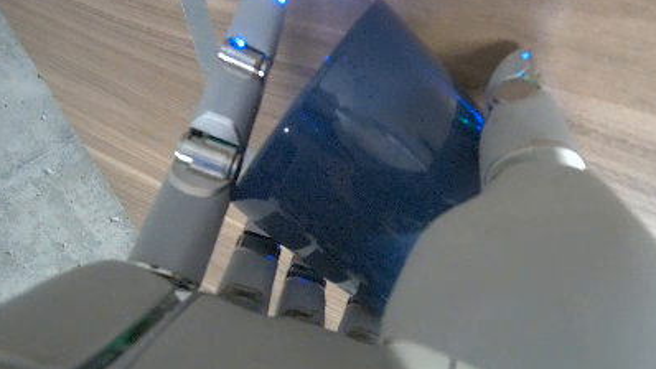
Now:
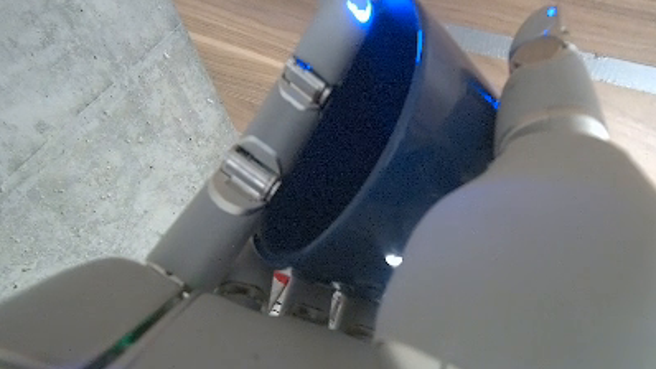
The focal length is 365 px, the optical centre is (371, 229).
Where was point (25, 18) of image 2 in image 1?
out of view
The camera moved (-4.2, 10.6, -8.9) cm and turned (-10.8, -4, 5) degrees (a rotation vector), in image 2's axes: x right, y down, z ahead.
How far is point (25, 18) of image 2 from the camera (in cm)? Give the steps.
Same point in image 1: out of view, so can't triangulate
Depth ≈ 32.5 cm
